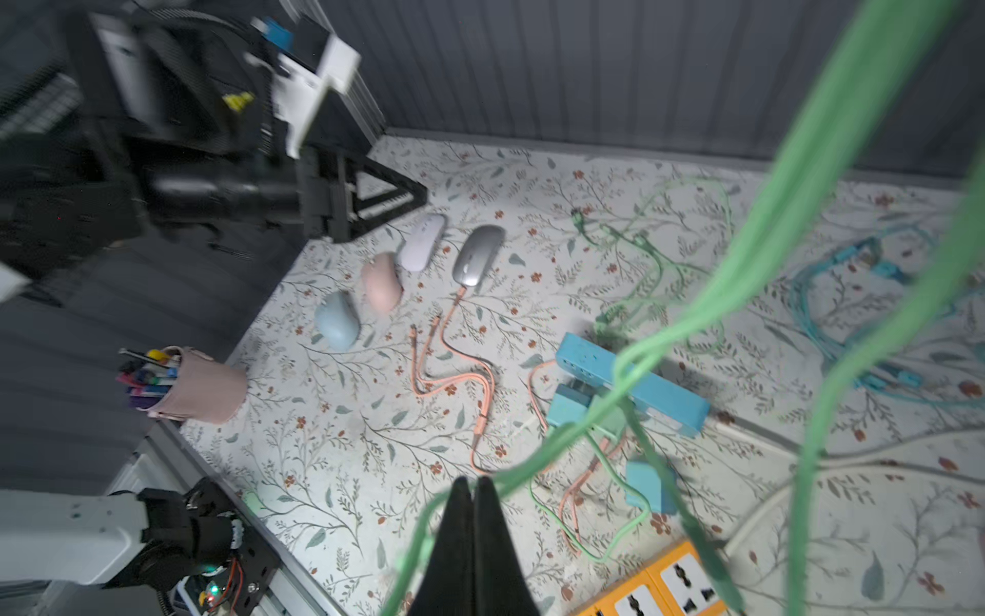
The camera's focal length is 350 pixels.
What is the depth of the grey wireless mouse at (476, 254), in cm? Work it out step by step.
Real size ≈ 10.9 cm
Opposite edges: (462, 285), (490, 225)
Apparent size = √((490 − 462)² + (285 − 225)²) = 66 px
Depth = focal length × real size ÷ apparent size = 350 × 10.9 ÷ 66 = 57.8 cm
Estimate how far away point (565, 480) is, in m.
0.397
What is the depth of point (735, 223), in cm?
46.4
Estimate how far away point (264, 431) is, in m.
0.561
